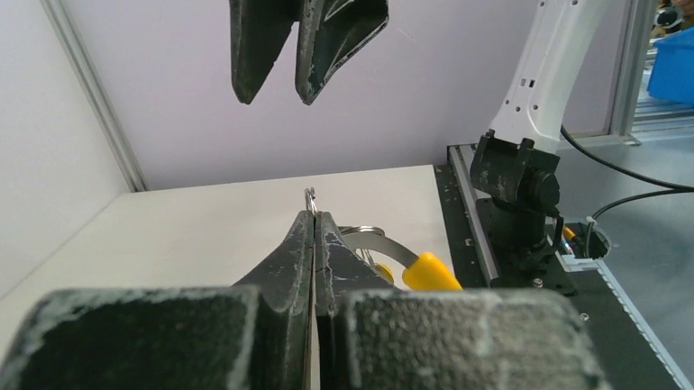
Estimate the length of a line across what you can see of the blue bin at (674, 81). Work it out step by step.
Actual size ≈ 12.5 cm
Opposite edges: (673, 34), (673, 100)
Size in pixels = 100 - 34 = 66 px
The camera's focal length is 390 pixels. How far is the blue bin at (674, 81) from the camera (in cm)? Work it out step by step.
Distance = focal length * actual size / size in pixels = 390 * 12.5 / 66 = 73.9 cm
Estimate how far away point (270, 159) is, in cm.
86.2
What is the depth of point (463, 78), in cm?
72.5
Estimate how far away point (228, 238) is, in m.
0.654
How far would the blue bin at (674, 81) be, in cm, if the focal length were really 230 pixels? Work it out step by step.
Distance = focal length * actual size / size in pixels = 230 * 12.5 / 66 = 43.6 cm
